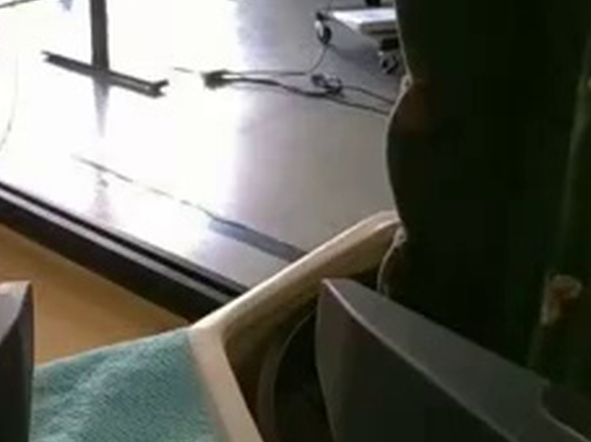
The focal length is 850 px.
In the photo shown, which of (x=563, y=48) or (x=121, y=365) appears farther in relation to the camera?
(x=121, y=365)

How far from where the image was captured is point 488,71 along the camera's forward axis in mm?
133

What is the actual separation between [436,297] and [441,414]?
0.208ft

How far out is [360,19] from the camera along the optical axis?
374.7 centimetres

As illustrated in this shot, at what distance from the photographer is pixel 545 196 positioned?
0.13 m

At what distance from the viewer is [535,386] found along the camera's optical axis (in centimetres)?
8.2

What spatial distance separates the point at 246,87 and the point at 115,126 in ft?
2.05

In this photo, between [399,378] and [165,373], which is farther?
[165,373]

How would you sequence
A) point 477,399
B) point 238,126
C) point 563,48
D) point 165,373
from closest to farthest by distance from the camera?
point 477,399
point 563,48
point 165,373
point 238,126

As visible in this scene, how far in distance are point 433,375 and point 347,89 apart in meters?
3.27

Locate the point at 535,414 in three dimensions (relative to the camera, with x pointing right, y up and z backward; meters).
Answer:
(0.019, -0.016, -0.076)

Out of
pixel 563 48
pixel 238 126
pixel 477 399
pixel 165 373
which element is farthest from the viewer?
pixel 238 126

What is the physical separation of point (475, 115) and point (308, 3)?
443.4 cm

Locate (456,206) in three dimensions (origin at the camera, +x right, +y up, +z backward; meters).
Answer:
(0.024, 0.002, -0.138)

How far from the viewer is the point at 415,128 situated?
0.14 m

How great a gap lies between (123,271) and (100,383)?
0.13 metres

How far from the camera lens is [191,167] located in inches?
102.01

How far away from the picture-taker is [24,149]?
8.720 ft

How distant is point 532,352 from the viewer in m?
0.14

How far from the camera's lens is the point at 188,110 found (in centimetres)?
303.7

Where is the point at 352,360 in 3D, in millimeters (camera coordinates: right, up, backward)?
(6, -15, -98)

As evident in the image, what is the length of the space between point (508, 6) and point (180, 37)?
12.336 feet
